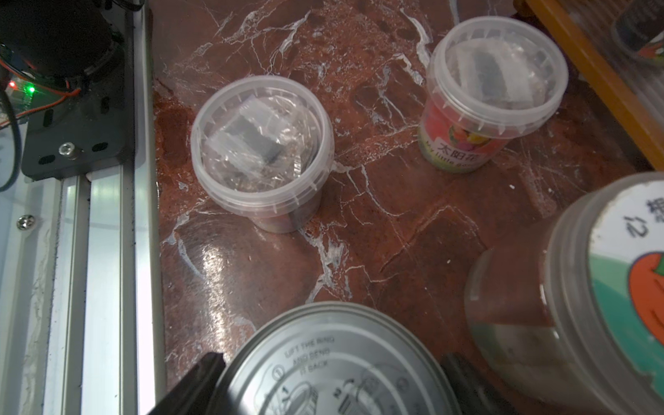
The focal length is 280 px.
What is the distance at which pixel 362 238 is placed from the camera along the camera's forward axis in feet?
0.600

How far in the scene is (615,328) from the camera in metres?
0.083

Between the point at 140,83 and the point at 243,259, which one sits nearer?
the point at 243,259

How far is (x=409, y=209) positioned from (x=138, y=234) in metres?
0.180

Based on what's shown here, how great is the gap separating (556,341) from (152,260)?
0.209 m

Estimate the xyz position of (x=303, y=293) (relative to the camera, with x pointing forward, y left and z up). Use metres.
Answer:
(0.171, 0.017, -0.049)

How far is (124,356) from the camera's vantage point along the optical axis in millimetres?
159

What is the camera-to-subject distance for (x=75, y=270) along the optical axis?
0.175 m

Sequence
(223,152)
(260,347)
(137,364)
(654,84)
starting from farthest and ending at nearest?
(654,84), (137,364), (223,152), (260,347)

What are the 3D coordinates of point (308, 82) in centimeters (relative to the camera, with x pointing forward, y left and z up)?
(22.9, 1.9, 9.6)

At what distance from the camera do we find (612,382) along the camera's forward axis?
0.272 ft

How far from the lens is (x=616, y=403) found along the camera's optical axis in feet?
0.281

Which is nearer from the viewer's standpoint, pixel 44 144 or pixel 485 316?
pixel 485 316

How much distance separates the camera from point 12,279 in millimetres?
172

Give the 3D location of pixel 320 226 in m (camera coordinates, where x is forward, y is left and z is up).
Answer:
(0.186, 0.008, -0.012)

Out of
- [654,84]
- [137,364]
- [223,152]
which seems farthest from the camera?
[654,84]

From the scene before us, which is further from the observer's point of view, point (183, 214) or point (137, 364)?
point (183, 214)

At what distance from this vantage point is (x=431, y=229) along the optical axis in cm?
18.5

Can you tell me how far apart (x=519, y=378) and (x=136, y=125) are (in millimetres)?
285

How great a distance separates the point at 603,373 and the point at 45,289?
269 mm

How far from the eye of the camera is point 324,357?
0.085 meters

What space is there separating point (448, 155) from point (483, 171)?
37mm

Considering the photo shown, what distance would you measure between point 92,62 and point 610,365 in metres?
0.324
